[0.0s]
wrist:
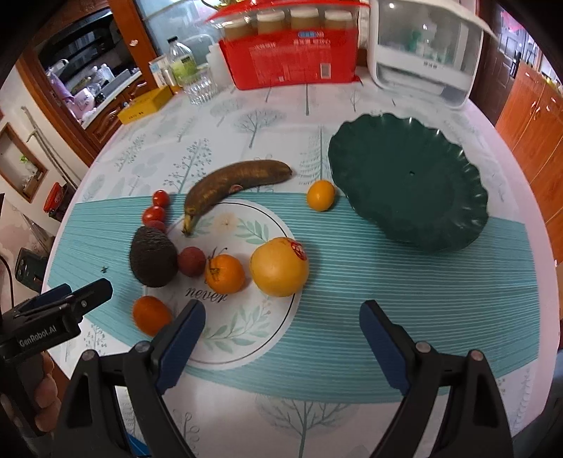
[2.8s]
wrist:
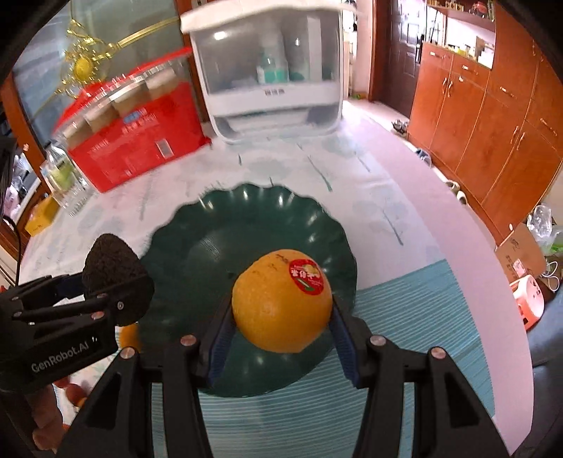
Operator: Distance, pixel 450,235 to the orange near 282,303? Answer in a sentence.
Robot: From pixel 450,235 to the orange near 282,303 it is 276 millimetres.
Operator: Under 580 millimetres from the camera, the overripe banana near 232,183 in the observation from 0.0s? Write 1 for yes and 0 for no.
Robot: 1
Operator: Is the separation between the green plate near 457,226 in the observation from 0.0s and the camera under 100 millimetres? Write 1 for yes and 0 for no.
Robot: 0
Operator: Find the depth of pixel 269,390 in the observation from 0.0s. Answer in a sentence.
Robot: The image puts pixel 269,390 in the observation from 0.0s at a depth of 171 millimetres.
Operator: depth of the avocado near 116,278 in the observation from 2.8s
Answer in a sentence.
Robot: The avocado near 116,278 in the observation from 2.8s sits 110 millimetres from the camera.
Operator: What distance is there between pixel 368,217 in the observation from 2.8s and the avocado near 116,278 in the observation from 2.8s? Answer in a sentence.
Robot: The straight-line distance between pixel 368,217 in the observation from 2.8s and the avocado near 116,278 in the observation from 2.8s is 270 millimetres.
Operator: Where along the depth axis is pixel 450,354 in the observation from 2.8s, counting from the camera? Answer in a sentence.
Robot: The range from the camera to pixel 450,354 in the observation from 2.8s is 150 millimetres.
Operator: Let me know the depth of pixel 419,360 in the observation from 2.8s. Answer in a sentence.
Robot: In camera coordinates, pixel 419,360 in the observation from 2.8s has a depth of 62 millimetres.
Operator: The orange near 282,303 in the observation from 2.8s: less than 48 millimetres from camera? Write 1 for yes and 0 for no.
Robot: 0
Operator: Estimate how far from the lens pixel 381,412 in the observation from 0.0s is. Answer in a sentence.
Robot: The estimated depth of pixel 381,412 in the observation from 0.0s from the camera is 144 millimetres.
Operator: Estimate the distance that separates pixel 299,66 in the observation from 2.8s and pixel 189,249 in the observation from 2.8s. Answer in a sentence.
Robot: Measured point to point, pixel 299,66 in the observation from 2.8s and pixel 189,249 in the observation from 2.8s are 337 millimetres apart.
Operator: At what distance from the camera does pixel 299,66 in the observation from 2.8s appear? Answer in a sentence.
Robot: The image puts pixel 299,66 in the observation from 2.8s at a depth of 272 millimetres.
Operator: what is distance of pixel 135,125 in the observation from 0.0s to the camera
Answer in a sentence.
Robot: Seen from the camera, pixel 135,125 in the observation from 0.0s lies at a depth of 459 millimetres.
